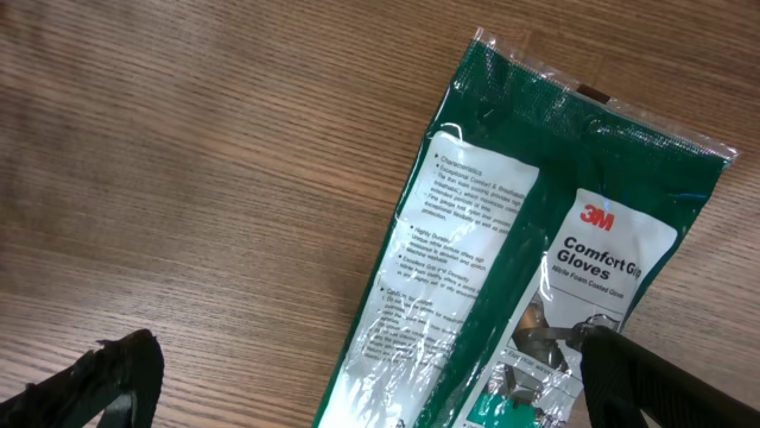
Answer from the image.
How far left/right, up/down and in/out from the fingertips is the package near [555, 195]?

8.0 cm to the right; 0.2 cm up; 9.2 cm forward

